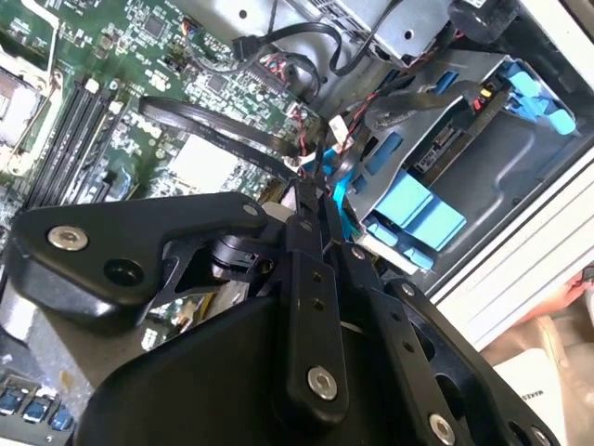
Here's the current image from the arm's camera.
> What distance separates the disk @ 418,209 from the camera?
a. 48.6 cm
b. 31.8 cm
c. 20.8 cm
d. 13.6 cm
c
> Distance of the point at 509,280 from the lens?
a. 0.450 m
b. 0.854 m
a
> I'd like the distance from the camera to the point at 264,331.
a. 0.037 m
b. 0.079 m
b
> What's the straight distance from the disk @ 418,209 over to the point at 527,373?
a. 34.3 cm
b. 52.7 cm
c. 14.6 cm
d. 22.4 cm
b
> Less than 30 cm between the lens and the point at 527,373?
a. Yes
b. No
b
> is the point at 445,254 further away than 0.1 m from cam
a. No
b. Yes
b
